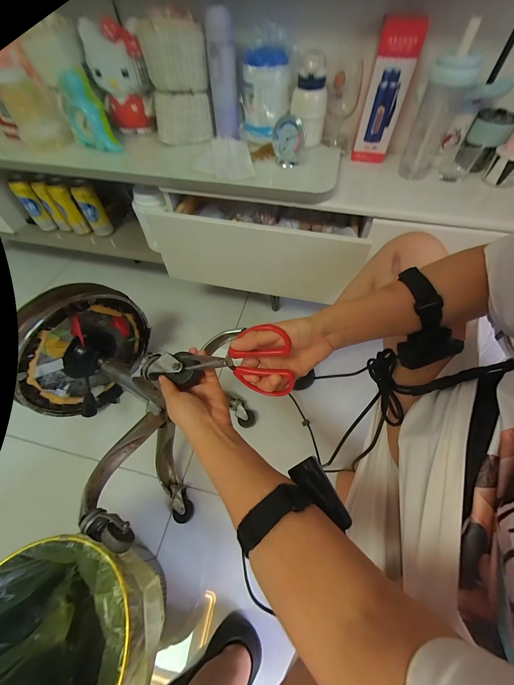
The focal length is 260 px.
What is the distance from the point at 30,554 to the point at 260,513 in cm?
41.6

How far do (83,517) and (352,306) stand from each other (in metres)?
0.480

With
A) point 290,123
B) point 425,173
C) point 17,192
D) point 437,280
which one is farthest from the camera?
point 17,192

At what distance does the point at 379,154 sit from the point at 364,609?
903mm

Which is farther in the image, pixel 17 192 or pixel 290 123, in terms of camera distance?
pixel 17 192

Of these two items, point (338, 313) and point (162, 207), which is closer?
point (338, 313)

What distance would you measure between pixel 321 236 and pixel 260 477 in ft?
1.647

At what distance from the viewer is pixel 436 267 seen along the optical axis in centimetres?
31.0

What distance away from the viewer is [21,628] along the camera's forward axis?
40.8 centimetres

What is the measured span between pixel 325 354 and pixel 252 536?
0.648 feet

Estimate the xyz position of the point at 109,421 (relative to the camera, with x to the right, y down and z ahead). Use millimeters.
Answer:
(-408, 219, 726)

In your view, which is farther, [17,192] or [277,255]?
[17,192]

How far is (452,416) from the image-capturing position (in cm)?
26.1

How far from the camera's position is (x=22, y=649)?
1.306 ft

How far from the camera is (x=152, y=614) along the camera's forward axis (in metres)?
0.368

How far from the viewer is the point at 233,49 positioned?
55.5cm

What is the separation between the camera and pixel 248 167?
0.619 meters

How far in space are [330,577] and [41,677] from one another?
1.714 ft

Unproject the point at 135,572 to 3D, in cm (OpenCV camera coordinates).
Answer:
(-18.1, 34.3, 39.2)

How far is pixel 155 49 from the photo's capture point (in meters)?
0.529

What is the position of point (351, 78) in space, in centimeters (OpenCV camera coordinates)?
(24.2, -67.4, 67.2)

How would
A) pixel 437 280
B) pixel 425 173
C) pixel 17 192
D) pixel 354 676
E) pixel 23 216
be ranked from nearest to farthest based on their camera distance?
pixel 354 676 < pixel 437 280 < pixel 425 173 < pixel 17 192 < pixel 23 216

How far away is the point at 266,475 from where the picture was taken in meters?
0.252
